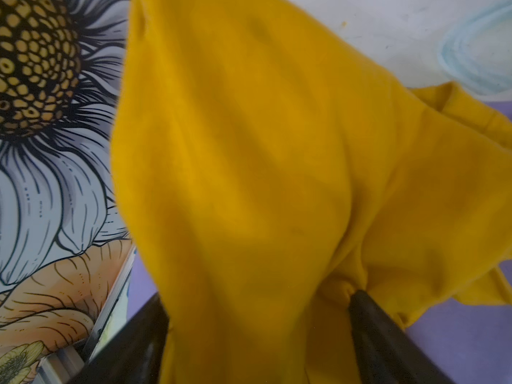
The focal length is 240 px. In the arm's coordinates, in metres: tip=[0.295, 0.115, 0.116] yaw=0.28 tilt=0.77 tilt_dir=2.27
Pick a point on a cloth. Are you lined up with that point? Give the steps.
Cloth: at (484, 343)
Going straight down, the gripper lands at: (307, 268)
Gap right in the picture ≈ 0.089 m
Gap up in the picture ≈ -0.020 m
Picture right, in the arm's axes = (cos(yaw), sin(yaw)) = (cos(0.28), sin(0.28)) = (0.961, 0.276)
Picture up, in the arm's axes = (-sin(yaw), cos(yaw)) = (-0.276, 0.961)
Move = gap right × picture right + gap up × picture up = 0.089 × (0.961, 0.276) + (-0.020) × (-0.276, 0.961) = (0.091, 0.005) m
Target = tip + move = (0.295, 0.115) + (0.091, 0.005) = (0.386, 0.120) m
Distance to move = √(0.091² + 0.005²) = 0.091 m
Lined up (within 0.02 m)? 0.091 ≥ 0.02, so no
